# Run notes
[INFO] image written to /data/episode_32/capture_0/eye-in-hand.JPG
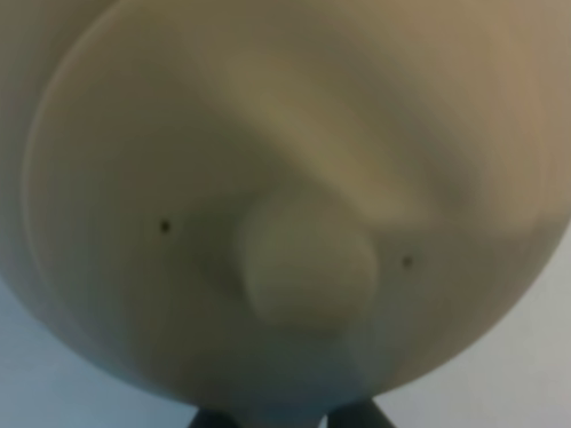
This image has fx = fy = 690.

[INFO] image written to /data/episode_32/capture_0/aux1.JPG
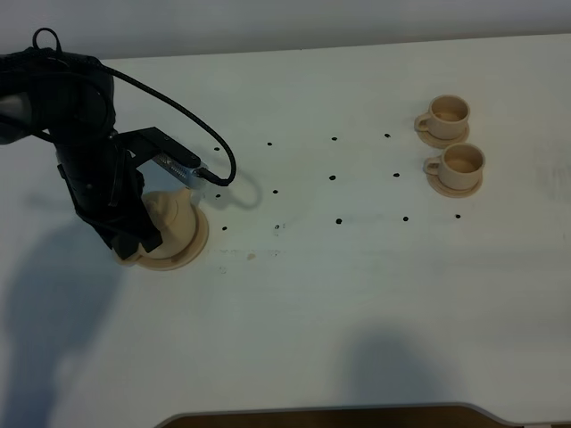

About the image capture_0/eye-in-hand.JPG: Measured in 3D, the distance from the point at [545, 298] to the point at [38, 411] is 14.2cm.
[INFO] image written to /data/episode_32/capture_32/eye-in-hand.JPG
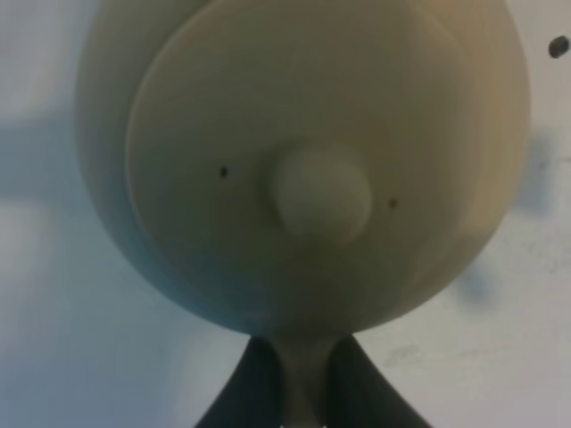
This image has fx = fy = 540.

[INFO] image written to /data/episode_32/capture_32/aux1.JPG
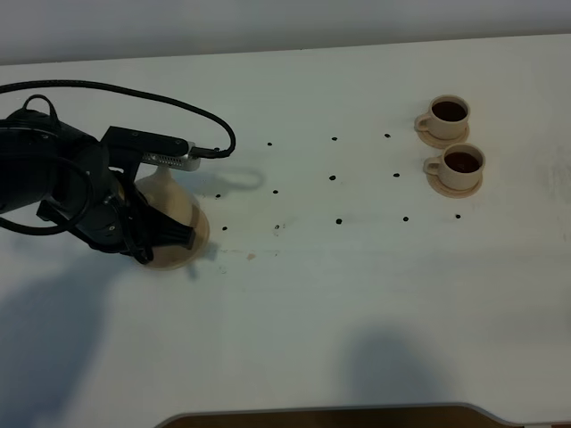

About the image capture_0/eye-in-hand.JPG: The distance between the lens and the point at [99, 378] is 18.8cm.
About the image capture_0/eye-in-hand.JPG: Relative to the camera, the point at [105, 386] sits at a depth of 18.9cm.
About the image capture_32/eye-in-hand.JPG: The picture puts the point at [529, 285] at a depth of 18.6cm.
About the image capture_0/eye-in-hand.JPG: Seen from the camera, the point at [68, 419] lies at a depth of 19.6cm.
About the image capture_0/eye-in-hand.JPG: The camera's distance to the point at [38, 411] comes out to 19.4cm.
